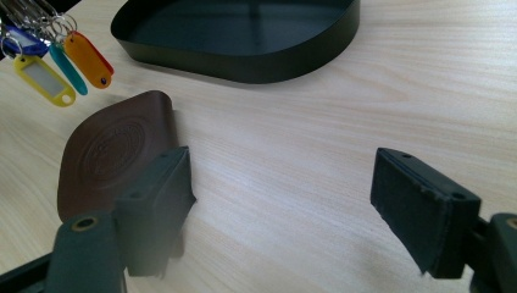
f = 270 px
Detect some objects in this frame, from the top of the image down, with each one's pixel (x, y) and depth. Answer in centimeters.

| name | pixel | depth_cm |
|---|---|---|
| black tray | [250, 40] | 26.0 |
| plastic key tag | [29, 44] | 20.8 |
| plastic key tag | [77, 47] | 21.7 |
| plastic key tag | [56, 51] | 21.6 |
| plastic key tag | [33, 70] | 21.5 |
| brown leather wallet | [110, 149] | 18.6 |

